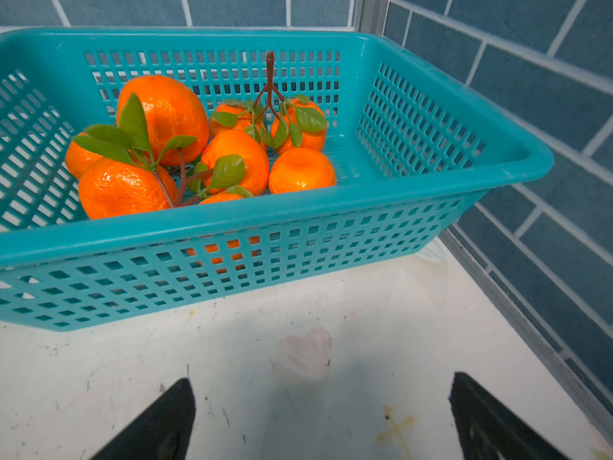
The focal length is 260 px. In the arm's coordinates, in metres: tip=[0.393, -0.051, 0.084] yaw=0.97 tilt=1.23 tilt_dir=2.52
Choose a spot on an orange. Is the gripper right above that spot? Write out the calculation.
Orange: at (172, 106)
Going straight down, the gripper lands at: (308, 430)
Error right in the image: about -0.118 m
Error up in the image: about 0.182 m
Image right, in the arm's axes = (cos(yaw), sin(yaw)) = (cos(0.97), sin(0.97)) = (0.565, 0.825)
Image up, in the arm's axes = (-sin(yaw), cos(yaw)) = (-0.825, 0.565)
Move = error right * image right + error up * image up = -0.118 * (0.565, 0.825) + 0.182 * (-0.825, 0.565) = (-0.217, 0.005) m
Target = tip + move = (0.393, -0.051) + (-0.217, 0.005) = (0.176, -0.046) m
Distance to move = sqrt((-0.217)^2 + 0.005^2) = 0.217 m
Lined up (within 0.02 m)? 0.217 >= 0.02, so no
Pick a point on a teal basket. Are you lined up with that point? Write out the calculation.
Teal basket: at (423, 146)
Going straight down, the gripper lands at: (308, 430)
Error right in the image: about 0.099 m
Error up in the image: about 0.197 m
Image right, in the arm's axes = (cos(yaw), sin(yaw)) = (cos(0.97), sin(0.97)) = (0.565, 0.825)
Image up, in the arm's axes = (-sin(yaw), cos(yaw)) = (-0.825, 0.565)
Move = error right * image right + error up * image up = 0.099 * (0.565, 0.825) + 0.197 * (-0.825, 0.565) = (-0.107, 0.193) m
Target = tip + move = (0.393, -0.051) + (-0.107, 0.193) = (0.286, 0.142) m
Distance to move = sqrt((-0.107)^2 + 0.193^2) = 0.221 m
Lined up (within 0.02 m)? 0.221 >= 0.02, so no
